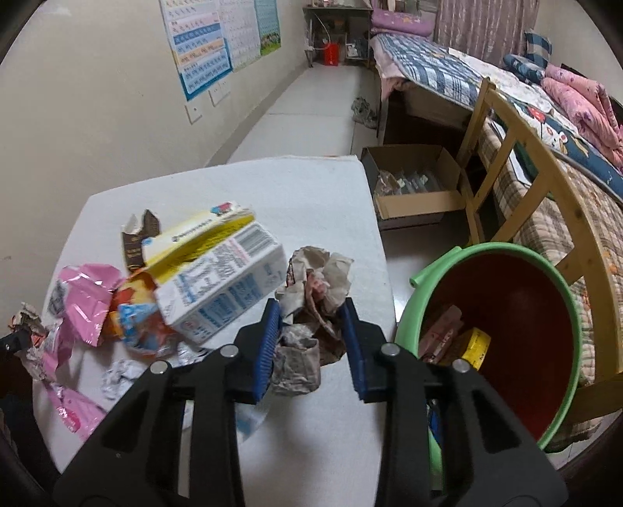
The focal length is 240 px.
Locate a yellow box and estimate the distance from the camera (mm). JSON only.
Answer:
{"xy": [473, 347], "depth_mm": 241}

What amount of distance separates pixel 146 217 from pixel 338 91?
70.43 inches

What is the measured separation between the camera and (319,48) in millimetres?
1916

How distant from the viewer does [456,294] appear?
26.6cm

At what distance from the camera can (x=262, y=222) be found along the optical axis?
0.27 meters

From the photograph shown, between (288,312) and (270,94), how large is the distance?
167.9cm

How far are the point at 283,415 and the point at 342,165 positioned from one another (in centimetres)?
29.9

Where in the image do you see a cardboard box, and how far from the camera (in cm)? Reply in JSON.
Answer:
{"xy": [421, 203], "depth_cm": 62.1}

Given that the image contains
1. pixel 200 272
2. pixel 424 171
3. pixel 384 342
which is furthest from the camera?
pixel 424 171

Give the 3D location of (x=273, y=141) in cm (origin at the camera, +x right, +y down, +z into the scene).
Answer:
(-19.3, -54.0, 117.1)

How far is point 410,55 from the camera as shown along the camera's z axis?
2.114 ft

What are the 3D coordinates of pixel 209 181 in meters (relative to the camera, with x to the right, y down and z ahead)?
(-0.145, -0.091, 0.316)

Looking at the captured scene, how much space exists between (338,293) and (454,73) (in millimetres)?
901

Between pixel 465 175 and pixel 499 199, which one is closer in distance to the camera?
pixel 499 199

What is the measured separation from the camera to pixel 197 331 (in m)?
0.17

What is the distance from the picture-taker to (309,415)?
0.15 meters

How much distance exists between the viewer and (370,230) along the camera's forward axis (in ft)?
0.83

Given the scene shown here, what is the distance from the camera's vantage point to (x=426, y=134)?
2.202 ft

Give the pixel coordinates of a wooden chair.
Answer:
[550, 170]

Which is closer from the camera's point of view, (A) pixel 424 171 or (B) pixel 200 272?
(B) pixel 200 272

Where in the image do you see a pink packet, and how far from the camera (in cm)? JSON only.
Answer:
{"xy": [440, 332], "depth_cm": 28.6}

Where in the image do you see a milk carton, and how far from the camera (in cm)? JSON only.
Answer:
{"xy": [218, 281], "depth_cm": 16.9}

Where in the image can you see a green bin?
[565,296]
